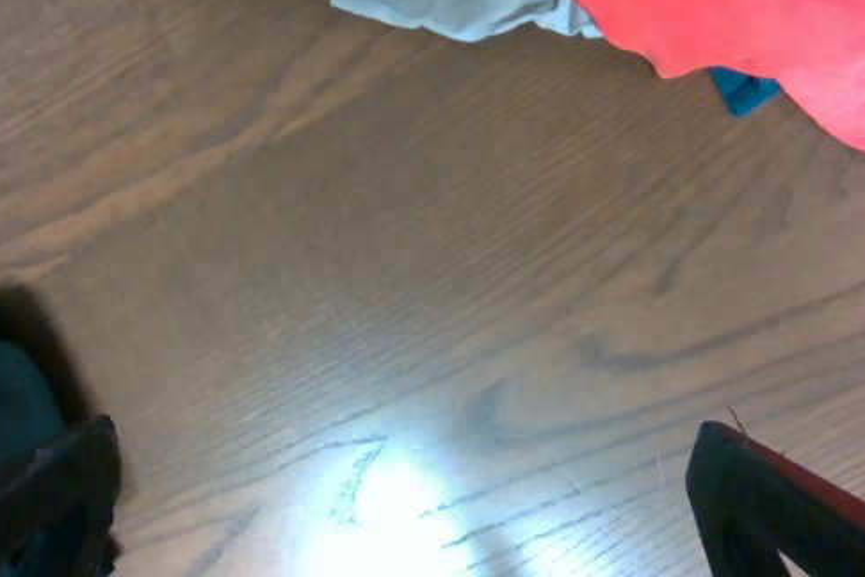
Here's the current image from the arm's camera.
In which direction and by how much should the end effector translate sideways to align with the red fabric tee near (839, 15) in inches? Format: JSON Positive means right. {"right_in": 7.7}
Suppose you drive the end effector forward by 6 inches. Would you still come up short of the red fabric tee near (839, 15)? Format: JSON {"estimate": true}
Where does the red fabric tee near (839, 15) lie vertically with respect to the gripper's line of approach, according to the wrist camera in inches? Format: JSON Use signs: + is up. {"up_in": 2.4}
